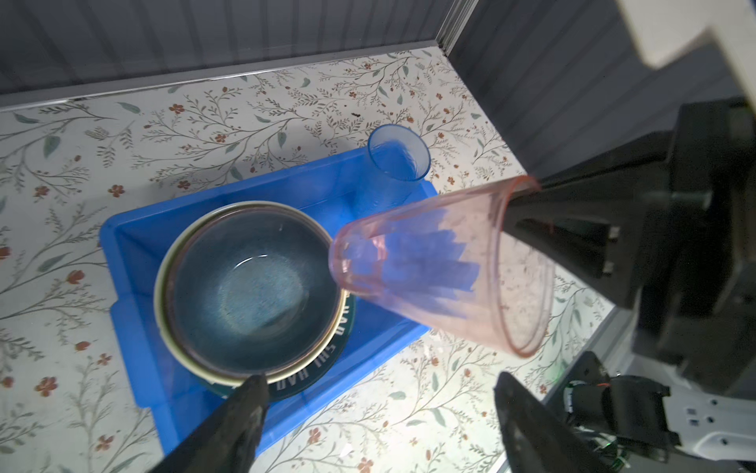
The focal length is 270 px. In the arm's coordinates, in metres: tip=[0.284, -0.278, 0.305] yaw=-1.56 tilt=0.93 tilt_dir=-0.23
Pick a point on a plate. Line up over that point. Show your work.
Plate: pixel (324, 365)
Spot straight below the gripper: (311, 374)
Gap right in the image ≈ 0.014 m
Gap up in the image ≈ 0.008 m
Image right, in the arm's axes = (cos(yaw), sin(yaw)) = (cos(-1.56), sin(-1.56)) = (0.011, -1.000)
Image up, in the arm's axes = (-sin(yaw), cos(yaw)) = (1.000, 0.011)
Move = gap right · image right + gap up · image up = 0.014 · (0.011, -1.000) + 0.008 · (1.000, 0.011) = (0.008, -0.014) m
Target = tip + move = (0.284, -0.278) + (0.008, -0.014) = (0.292, -0.292) m
Length of the move = √(0.008² + (-0.014)²) = 0.016 m
Lined up before the move (within 0.02 m)? 0.016 < 0.02, so yes
